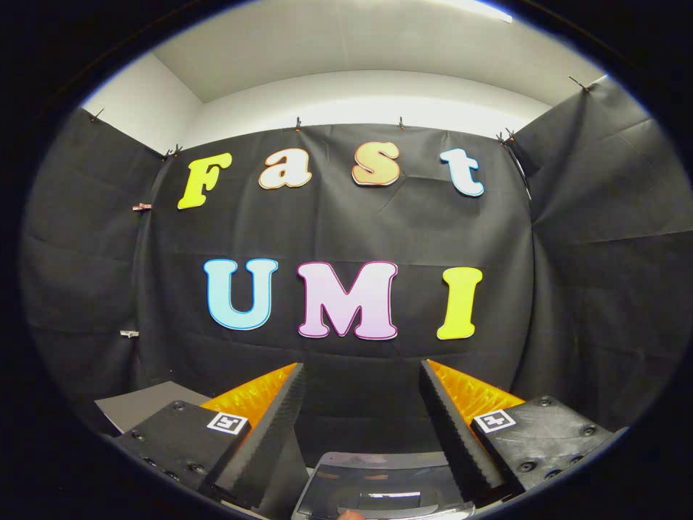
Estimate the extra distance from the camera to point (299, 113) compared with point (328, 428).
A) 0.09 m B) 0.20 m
B
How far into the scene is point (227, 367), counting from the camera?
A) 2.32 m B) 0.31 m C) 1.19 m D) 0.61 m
D
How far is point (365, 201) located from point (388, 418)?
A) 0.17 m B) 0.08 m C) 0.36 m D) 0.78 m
D
